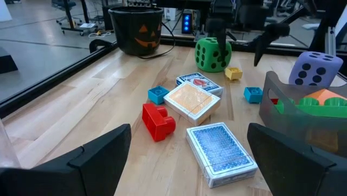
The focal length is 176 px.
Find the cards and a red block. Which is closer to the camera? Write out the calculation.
Cards: at (221, 152), depth ≈ 24.2 cm
Red block: at (158, 120), depth ≈ 27.8 cm
Depths: 24.2 < 27.8
Answer: cards
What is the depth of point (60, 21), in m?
4.170
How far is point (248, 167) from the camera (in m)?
0.224
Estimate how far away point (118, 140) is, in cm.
8.8
